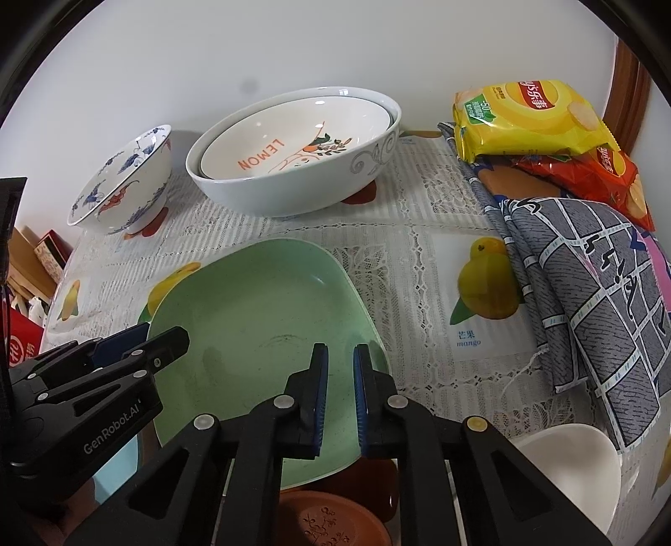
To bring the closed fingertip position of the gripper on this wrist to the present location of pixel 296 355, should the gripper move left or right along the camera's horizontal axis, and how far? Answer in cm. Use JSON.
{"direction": "left", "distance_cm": 2.8}

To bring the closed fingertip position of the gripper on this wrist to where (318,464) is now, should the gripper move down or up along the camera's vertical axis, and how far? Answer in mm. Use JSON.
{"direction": "down", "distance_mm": 55}

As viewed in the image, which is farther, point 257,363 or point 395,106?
point 395,106

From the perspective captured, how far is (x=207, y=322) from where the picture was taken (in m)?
0.162

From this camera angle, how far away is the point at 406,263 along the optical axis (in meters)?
0.178

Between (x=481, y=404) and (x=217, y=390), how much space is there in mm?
163

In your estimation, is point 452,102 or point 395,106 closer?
point 395,106

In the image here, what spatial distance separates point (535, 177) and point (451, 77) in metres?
0.165

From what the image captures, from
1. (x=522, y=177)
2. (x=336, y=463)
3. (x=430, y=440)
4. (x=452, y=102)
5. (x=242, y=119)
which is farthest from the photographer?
(x=452, y=102)

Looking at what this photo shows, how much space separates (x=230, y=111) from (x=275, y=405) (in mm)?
355

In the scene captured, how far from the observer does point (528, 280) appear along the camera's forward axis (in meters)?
0.148

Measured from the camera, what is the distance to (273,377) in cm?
14.7

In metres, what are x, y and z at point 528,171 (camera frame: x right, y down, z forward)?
(0.206, -0.126, 0.208)

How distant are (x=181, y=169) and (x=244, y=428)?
39.8 cm

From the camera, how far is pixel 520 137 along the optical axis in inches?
6.64

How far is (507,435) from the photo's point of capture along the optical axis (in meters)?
0.112

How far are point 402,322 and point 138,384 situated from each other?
148mm

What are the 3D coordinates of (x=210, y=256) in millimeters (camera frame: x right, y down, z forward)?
(-114, -27, 206)

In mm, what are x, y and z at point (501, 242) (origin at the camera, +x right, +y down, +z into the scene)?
(125, -34, 171)

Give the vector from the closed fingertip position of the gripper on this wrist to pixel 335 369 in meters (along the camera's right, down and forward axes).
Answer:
(-0.004, 0.011, 0.015)

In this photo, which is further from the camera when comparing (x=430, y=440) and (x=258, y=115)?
(x=258, y=115)

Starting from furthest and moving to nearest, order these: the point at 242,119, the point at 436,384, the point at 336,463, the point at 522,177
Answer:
the point at 242,119 → the point at 522,177 → the point at 436,384 → the point at 336,463

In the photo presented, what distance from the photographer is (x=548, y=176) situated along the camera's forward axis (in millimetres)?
195

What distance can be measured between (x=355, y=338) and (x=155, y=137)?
1.223 ft

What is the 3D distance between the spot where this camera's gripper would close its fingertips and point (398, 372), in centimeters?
3.8

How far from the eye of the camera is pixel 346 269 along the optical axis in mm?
181

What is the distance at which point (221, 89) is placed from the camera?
0.235 metres
